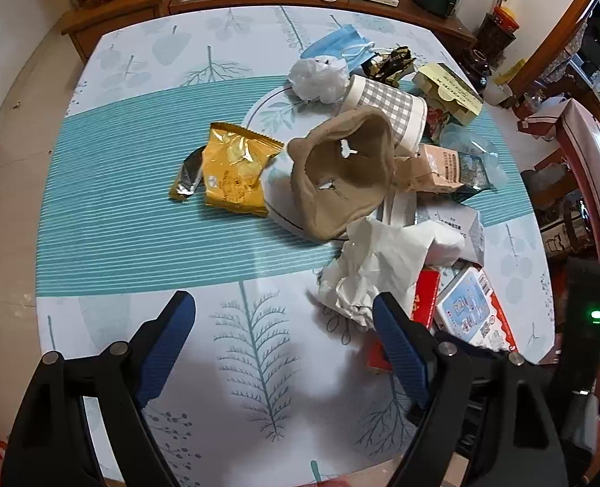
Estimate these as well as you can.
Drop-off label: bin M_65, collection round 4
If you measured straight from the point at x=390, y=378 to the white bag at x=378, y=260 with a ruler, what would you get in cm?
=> approximately 12.7 cm
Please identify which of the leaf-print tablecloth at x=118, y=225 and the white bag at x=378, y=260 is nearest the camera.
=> the white bag
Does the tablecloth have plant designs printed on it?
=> Yes, it is decorated with leaves and sprigs.
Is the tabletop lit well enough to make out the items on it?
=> Yes, the tabletop is fairly bright, though soft shadows fall near the gripper.
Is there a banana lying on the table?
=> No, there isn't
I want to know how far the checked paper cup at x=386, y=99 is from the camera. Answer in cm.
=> approximately 23.5 cm
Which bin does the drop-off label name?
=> Bin M_65
